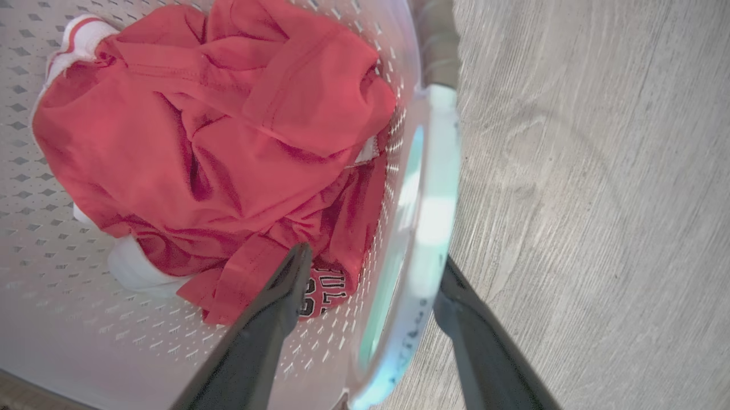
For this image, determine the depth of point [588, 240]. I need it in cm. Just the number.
25.3
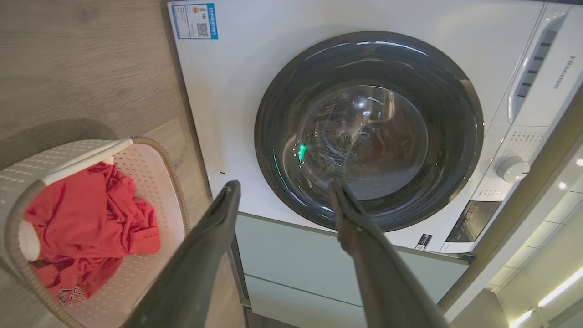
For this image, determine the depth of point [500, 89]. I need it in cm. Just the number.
37.6
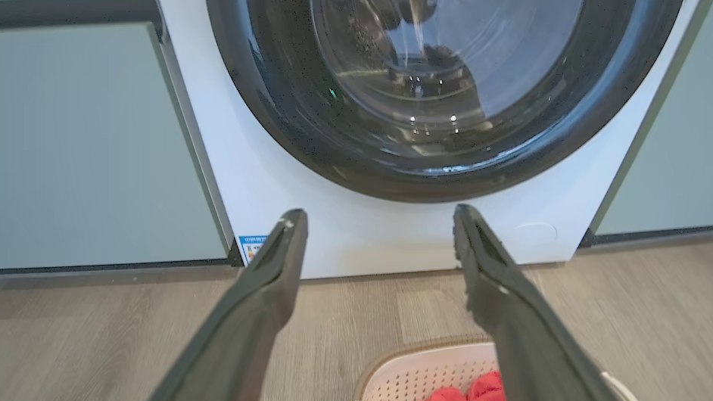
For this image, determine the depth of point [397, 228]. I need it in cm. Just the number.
59.4
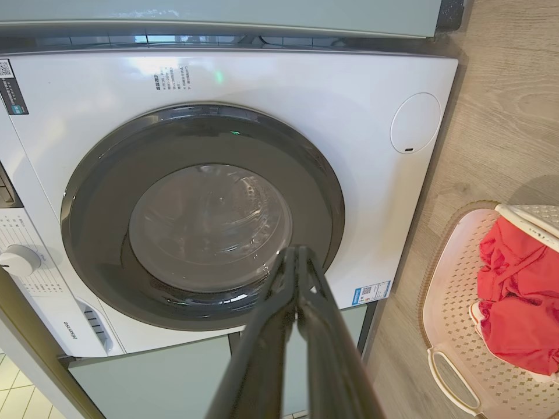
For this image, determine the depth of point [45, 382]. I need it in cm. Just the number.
61.2
